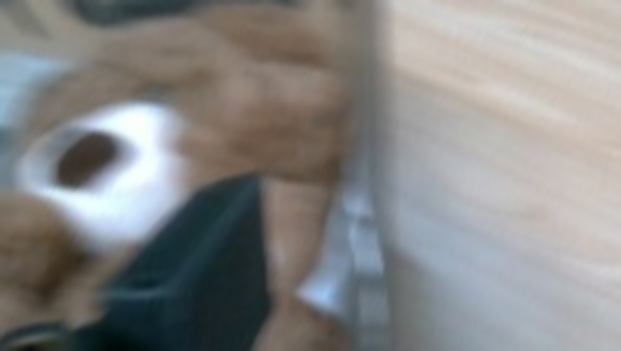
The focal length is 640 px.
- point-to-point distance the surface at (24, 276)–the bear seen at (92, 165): 0.04 metres
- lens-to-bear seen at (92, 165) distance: 0.22 metres
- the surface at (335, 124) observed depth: 0.20 metres
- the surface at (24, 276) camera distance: 0.21 metres
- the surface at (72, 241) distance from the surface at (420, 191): 0.17 metres
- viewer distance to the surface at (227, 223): 0.09 metres
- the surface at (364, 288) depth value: 0.16 metres
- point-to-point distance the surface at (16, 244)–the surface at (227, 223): 0.15 metres
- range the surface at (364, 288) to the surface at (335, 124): 0.06 metres
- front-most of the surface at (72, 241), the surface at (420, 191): The surface at (72, 241)
